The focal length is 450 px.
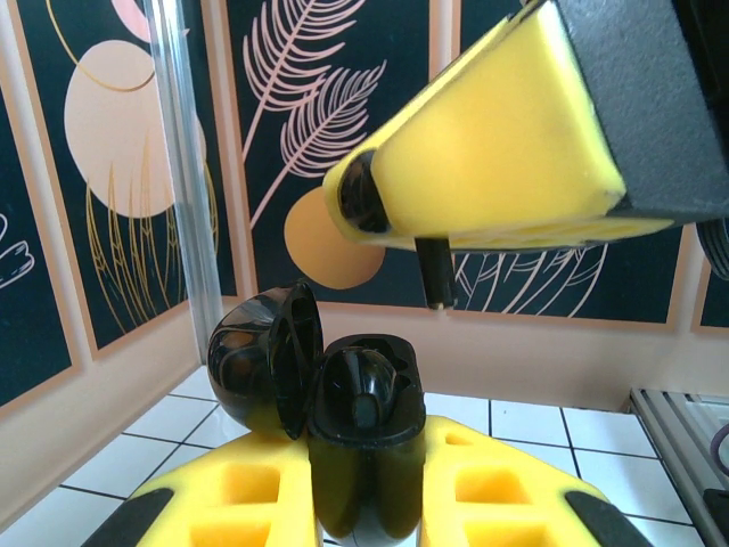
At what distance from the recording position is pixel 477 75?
0.230ft

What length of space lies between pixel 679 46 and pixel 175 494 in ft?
0.36

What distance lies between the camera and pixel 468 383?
0.76m

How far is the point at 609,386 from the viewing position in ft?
2.30

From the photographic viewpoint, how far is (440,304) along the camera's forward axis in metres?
0.09

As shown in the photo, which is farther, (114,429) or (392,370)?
(114,429)

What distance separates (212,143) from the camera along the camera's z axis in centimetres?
75.4

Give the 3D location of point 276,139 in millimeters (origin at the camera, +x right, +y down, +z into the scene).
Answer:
(-139, -220, 726)

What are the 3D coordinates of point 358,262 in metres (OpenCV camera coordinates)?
(-0.007, -0.022, 0.754)

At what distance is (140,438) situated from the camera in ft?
2.02

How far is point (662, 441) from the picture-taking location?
0.57 metres

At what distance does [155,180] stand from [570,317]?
687 mm

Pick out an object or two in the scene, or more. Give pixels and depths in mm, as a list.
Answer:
- lid (262, 359): 71 mm
- black earbud (367, 381): 74 mm
- black charging case (365, 445): 68 mm

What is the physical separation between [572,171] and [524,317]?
68.0cm

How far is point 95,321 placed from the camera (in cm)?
61.8

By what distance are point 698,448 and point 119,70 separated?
0.93 meters

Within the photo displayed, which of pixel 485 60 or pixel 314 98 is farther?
pixel 314 98

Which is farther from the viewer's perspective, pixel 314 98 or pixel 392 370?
pixel 314 98
